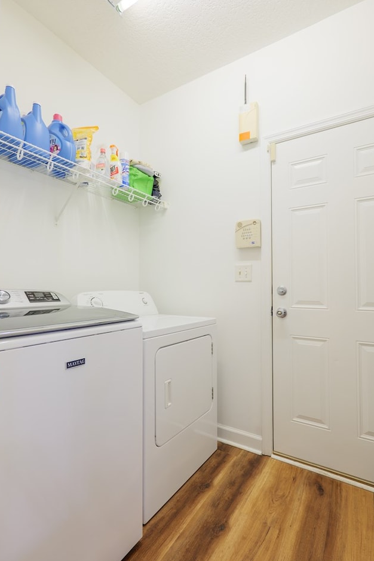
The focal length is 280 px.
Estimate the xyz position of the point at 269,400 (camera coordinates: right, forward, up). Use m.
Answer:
(0.53, 1.81, -0.77)

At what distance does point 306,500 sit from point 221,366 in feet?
2.81

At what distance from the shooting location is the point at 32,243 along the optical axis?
1.67 meters

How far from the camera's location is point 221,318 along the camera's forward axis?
2.03 meters

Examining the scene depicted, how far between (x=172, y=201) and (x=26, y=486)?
6.53 ft

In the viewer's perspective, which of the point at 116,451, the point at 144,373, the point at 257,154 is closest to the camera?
the point at 116,451

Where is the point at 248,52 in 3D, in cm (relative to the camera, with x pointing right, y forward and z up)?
(42, 194, 156)

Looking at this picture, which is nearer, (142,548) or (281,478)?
(142,548)

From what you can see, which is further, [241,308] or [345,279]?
[241,308]

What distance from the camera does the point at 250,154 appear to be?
1.94m

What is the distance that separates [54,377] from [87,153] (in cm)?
135

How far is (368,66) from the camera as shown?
1.56m

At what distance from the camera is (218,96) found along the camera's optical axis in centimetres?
208

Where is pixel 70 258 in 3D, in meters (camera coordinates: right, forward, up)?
(-0.78, 1.90, 0.15)

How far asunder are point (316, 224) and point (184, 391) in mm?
1239

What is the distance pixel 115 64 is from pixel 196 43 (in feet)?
1.98

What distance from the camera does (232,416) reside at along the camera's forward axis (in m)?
1.97

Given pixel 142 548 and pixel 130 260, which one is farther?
pixel 130 260

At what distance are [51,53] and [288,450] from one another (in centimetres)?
289

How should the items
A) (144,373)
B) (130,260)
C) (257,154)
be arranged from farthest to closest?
(130,260), (257,154), (144,373)

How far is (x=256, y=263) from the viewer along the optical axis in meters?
1.90

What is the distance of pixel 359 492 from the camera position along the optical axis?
1.48 m

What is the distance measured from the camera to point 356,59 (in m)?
1.59
